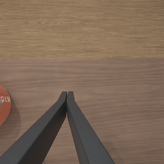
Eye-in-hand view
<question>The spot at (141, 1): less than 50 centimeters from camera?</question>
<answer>nope</answer>
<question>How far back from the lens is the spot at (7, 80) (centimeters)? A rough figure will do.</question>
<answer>17 centimeters</answer>
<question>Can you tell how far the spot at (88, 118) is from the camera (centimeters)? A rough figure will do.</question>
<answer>18 centimeters</answer>
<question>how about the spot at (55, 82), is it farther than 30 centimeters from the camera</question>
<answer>nope</answer>
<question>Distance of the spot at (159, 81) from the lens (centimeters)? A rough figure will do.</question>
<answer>21 centimeters</answer>
